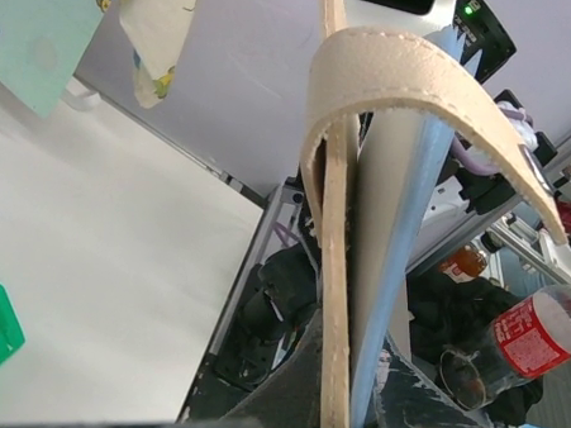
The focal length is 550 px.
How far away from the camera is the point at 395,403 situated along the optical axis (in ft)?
0.26

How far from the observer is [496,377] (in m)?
0.81

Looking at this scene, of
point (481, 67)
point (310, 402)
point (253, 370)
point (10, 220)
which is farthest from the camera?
point (253, 370)

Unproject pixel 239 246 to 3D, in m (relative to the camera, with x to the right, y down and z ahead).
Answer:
(-0.064, 0.048, 0.822)

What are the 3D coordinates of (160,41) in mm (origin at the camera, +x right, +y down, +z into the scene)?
(-131, -185, 619)

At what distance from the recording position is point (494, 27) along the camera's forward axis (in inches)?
12.57

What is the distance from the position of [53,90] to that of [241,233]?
1.030ft

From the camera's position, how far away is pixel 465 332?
896mm

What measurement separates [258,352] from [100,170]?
0.32 meters

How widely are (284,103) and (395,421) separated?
0.83m

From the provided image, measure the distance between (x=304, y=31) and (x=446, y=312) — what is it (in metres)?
0.50

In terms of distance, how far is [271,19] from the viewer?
807 mm

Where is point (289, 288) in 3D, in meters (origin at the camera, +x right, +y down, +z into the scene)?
(0.006, 0.085, 0.632)

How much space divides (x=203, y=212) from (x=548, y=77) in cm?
54.0

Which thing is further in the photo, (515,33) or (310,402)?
(515,33)

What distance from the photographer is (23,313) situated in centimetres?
57.8

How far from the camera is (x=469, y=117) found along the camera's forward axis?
2.98 inches

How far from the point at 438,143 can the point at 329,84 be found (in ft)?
0.06

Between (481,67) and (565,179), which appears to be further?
(565,179)

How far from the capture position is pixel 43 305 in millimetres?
596

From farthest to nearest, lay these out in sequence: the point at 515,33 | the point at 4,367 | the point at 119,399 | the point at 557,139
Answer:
the point at 557,139 > the point at 515,33 > the point at 119,399 > the point at 4,367

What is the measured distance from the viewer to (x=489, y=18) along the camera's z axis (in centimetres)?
31.7

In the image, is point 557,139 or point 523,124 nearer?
point 523,124
